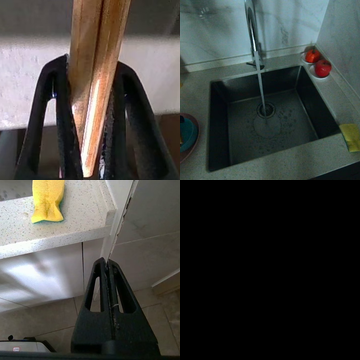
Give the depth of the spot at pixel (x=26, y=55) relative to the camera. 36.9 cm
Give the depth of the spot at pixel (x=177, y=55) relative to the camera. 49.1 cm
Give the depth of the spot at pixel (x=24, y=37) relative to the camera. 36.4 cm
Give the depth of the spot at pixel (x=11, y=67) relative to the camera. 36.8 cm
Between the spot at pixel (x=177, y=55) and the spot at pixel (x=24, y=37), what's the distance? 22.2 cm
